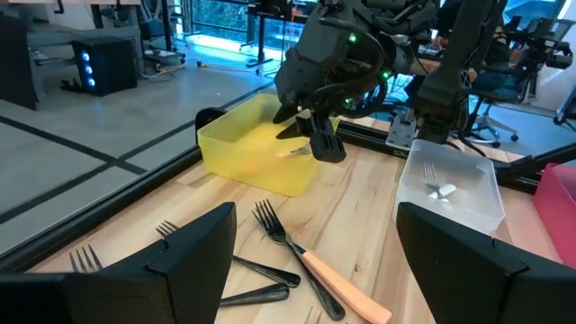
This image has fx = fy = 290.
Would you say point (67,153) lies more than 90 centimeters from where the camera is? Write 1 for yes and 0 for no.
Answer:
1
Would you say point (328,36) lies more than 20 centimeters from where the camera is? Write 1 for yes and 0 for no.
Answer:
1
Would you say point (165,200) lies more than 80 centimeters from where the camera is? Write 1 for yes and 0 for no.
Answer:
0
Would you say point (460,262) lies more than 10 centimeters from where the camera is? Write 1 for yes and 0 for no.
Answer:
0
